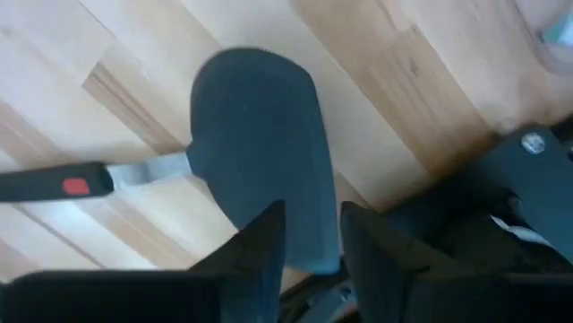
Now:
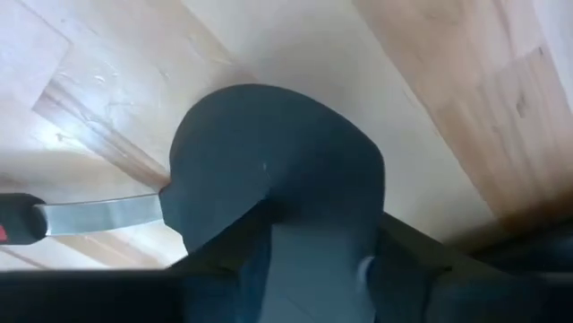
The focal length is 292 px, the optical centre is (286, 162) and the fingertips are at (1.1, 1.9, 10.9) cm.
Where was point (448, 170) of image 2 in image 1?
[378, 126]
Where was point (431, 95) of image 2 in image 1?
[351, 64]
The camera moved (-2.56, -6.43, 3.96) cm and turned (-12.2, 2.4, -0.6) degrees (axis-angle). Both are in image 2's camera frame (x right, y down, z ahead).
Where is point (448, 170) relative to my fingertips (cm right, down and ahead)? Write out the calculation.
Match in image 1: (378, 126)
Lens distortion: small
With the camera's turn undone = (378, 126) rotated by (12.2, -2.4, 0.6) degrees = (370, 62)
Disparity in y = 62 − 170 = -108 px
Pixels from centre = 62 − 162 = -100 px
Depth = (focal length × move down − pixels from centre × move ahead) / disparity = (292 × (-6.43) − (-100) × 3.96) / (-108) = (-1877.56 − (-396)) / (-108) = -1481.56 / (-108) = 13.7 cm
Right of the camera = (x − centre x) × depth / focal length = (448 − 286) × 13.7 / 292 = 7.6 cm
Down from the camera = (y − centre y) × depth / focal length = (170 − 162) × 13.7 / 292 = 0.4 cm
Offset = (right, down, depth) − fingertips = (7.6, 0.4, 13.7) − (1.1, 1.9, 10.9) = (6.5, -1.5, 2.8) cm
If I closed now, would that point be between the fingertips? no
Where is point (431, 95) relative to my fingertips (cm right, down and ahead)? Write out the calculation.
Match in image 1: (351, 64)
Lens distortion: small
With the camera's turn undone = (351, 64) rotated by (12.2, -2.4, 0.6) degrees = (346, -10)
Disparity in y = -10 − 95 = -105 px
Pixels from centre = -10 − 162 = -172 px
Depth = (focal length × move down − pixels from centre × move ahead) / disparity = (292 × (-6.43) − (-172) × 3.96) / (-105) = (-1877.56 − (-681.12)) / (-105) = -1196.44 / (-105) = 11.4 cm
Right of the camera = (x − centre x) × depth / focal length = (431 − 286) × 11.4 / 292 = 5.7 cm
Down from the camera = (y − centre y) × depth / focal length = (95 − 162) × 11.4 / 292 = -2.6 cm
Offset = (right, down, depth) − fingertips = (5.7, -2.6, 11.4) − (1.1, 1.9, 10.9) = (4.6, -4.5, 0.5) cm
If I closed now, would that point be between the fingertips? no
